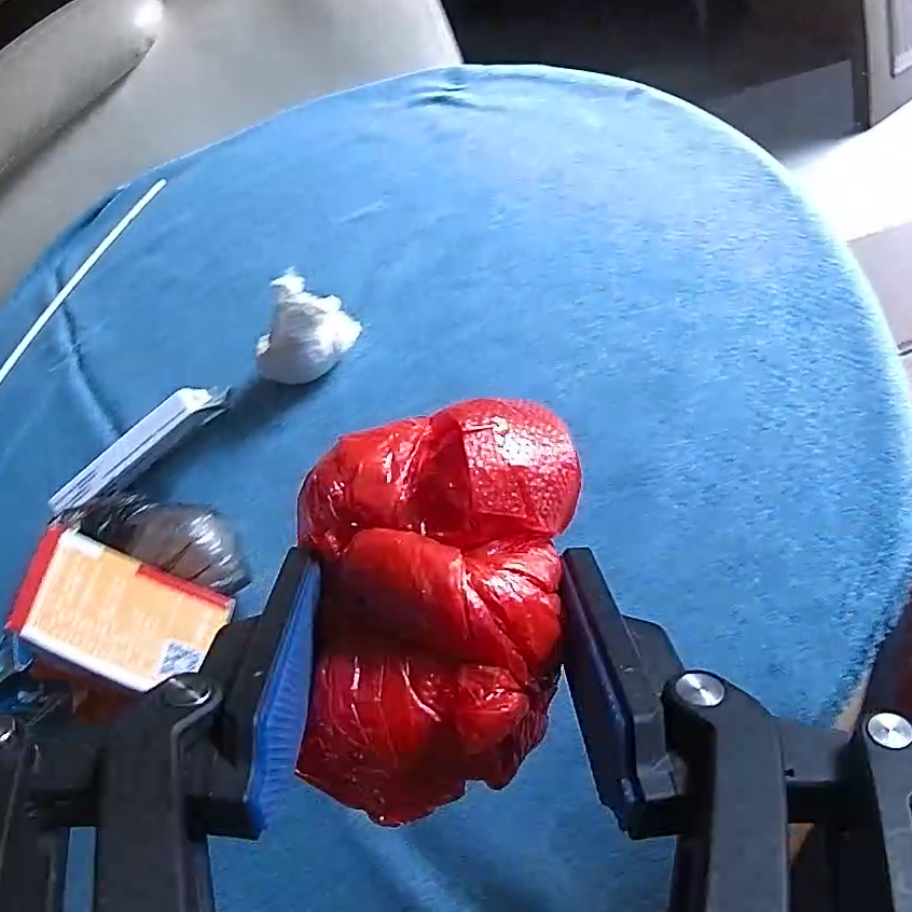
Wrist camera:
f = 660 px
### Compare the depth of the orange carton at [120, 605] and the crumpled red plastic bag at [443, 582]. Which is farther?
The orange carton

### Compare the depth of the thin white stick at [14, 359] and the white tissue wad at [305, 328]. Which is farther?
The thin white stick

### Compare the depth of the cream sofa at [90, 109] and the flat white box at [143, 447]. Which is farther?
The cream sofa

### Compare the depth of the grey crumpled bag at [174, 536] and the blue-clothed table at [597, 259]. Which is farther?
The blue-clothed table

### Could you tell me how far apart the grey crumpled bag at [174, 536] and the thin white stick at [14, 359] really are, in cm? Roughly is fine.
45 centimetres

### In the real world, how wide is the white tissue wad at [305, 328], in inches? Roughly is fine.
2 inches

